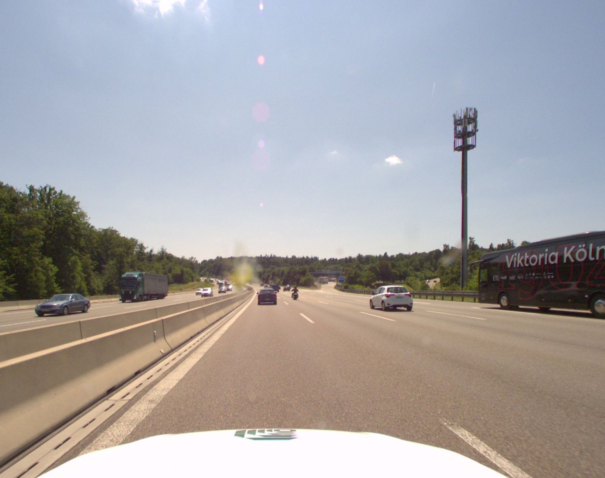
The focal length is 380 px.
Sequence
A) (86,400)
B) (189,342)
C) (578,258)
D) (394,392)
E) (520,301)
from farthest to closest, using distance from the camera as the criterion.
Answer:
1. (520,301)
2. (578,258)
3. (189,342)
4. (394,392)
5. (86,400)

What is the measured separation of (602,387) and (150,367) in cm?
739

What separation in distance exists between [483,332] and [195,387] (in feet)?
33.3

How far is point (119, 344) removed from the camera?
598 cm

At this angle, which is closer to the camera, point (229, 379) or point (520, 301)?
point (229, 379)

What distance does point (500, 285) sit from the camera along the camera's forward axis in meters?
22.8

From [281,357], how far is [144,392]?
3.55m

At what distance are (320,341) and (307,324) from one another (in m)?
5.07

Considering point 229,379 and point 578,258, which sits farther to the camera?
point 578,258

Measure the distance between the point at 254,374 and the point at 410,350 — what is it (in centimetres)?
433

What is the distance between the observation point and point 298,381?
19.8ft

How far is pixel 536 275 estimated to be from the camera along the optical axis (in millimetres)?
20266

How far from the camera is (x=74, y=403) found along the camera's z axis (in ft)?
13.7

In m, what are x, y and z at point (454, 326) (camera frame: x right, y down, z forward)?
(5.55, 3.28, 14.61)

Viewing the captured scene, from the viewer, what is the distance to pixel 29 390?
351cm

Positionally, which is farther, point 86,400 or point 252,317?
point 252,317

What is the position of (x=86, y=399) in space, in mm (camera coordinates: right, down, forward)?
(-2827, 2044, 4433)

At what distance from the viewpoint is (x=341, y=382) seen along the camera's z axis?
5993mm

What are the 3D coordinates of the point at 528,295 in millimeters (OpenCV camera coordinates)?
(11358, 2977, 20637)

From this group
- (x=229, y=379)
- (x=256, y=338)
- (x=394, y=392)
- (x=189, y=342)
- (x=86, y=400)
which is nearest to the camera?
(x=86, y=400)

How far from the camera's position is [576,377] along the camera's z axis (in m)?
6.46

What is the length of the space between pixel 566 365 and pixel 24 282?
74083 millimetres

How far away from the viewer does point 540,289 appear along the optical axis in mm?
19805
